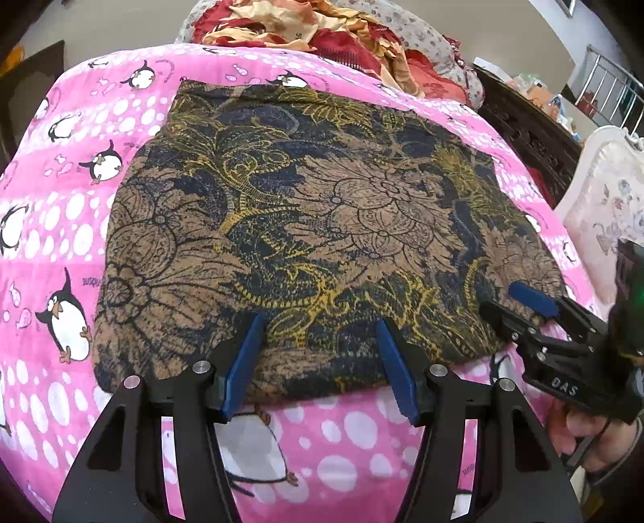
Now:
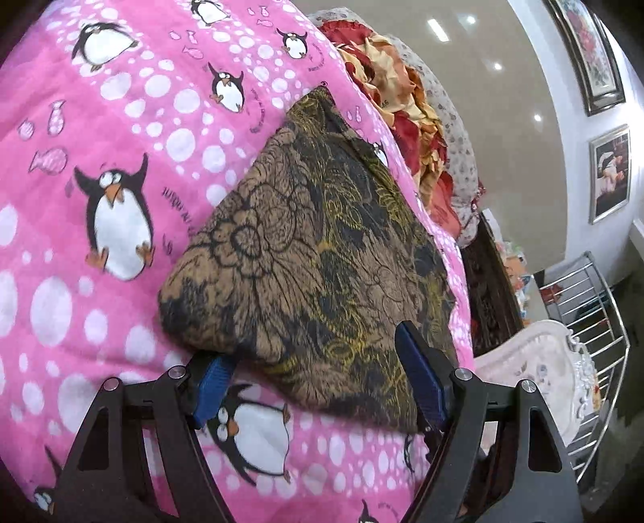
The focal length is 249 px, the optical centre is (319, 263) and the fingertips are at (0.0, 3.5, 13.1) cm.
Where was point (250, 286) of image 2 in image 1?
[130, 328]
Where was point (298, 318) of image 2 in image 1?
[214, 319]
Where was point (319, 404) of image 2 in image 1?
[271, 394]
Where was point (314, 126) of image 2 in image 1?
[193, 116]
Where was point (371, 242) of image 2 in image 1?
[311, 168]
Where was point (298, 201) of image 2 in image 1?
[165, 210]
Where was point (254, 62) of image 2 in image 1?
[117, 123]
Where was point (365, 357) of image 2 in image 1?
[339, 309]
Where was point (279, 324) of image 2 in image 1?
[177, 344]
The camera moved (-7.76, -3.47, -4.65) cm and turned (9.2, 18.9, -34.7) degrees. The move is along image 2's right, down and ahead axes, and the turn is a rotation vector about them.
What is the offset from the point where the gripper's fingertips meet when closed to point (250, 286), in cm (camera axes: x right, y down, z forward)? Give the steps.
Same point in image 1: (130, 328)
Lens distortion: too large to triangulate
Estimated depth ≈ 10.5 cm
Right of the camera = (x - centre x) × depth / focal length = (250 - 319) × 10.5 / 249 = -2.9 cm
Down from the camera = (y - centre y) × depth / focal length = (286 - 263) × 10.5 / 249 = 1.0 cm
Offset = (right, down, depth) - fingertips = (-2.9, 1.0, 10.5) - (0.0, 3.5, 13.1) = (-2.9, -2.5, -2.6) cm
Between the fingers? no
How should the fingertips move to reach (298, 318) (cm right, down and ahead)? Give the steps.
Same point in image 1: (214, 319)
Lens distortion: small
Corrected for the turn = (214, 319) rotated by (-9.2, -18.9, 34.7) degrees = (63, 259)
Shift in x = 63 - 298 = -235 px
Pixels from centre = 63 - 319 = -256 px
Depth = (focal length × move right - pixels from centre × move ahead) / shift = (249 × (-7.76) - (-256) × (-4.65)) / (-235) = (-1932.24 - 1190.4) / (-235) = -3122.64 / (-235) = 13.3 cm
Right of the camera = (x - centre x) × depth / focal length = (298 - 319) × 13.3 / 249 = -1.1 cm
Down from the camera = (y - centre y) × depth / focal length = (318 - 263) × 13.3 / 249 = 2.9 cm
Offset = (right, down, depth) - fingertips = (-1.1, 2.9, 13.3) - (0.0, 3.5, 13.1) = (-1.1, -0.6, 0.2) cm
Between the fingers? yes
